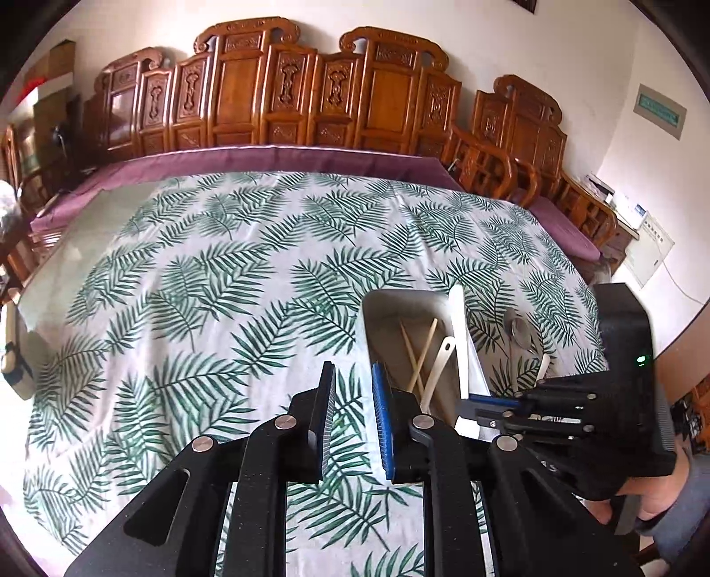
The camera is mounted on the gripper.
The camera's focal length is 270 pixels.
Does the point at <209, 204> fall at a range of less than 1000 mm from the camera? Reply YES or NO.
YES
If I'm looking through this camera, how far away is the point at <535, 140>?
1118 mm
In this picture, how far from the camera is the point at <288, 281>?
373 mm
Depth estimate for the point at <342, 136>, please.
1100 mm
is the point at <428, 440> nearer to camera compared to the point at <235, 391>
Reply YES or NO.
YES
